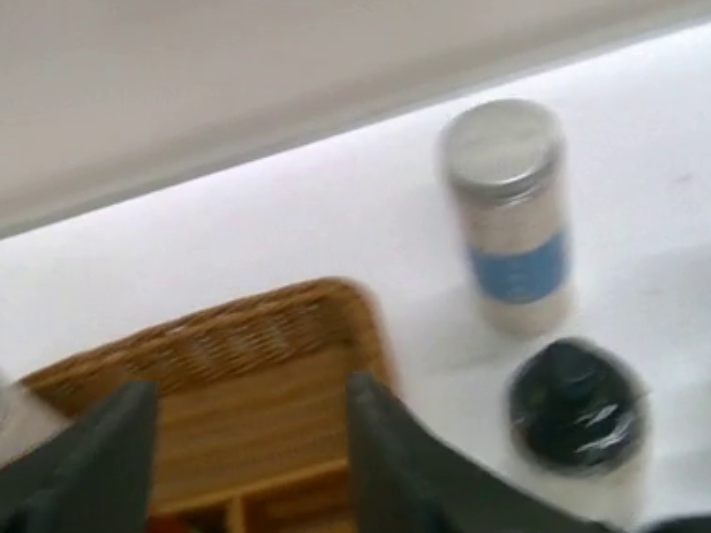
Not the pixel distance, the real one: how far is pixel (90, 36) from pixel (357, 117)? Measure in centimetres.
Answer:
It's about 22.7 cm.
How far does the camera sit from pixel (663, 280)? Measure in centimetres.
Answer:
Depth: 47.5 cm.
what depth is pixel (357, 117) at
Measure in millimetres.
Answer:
642 mm, roughly.
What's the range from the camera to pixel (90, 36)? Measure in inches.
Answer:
Roughly 22.0 in.
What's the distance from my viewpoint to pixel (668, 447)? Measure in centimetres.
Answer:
Close to 41.7 cm.
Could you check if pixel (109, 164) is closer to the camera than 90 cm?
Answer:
Yes.
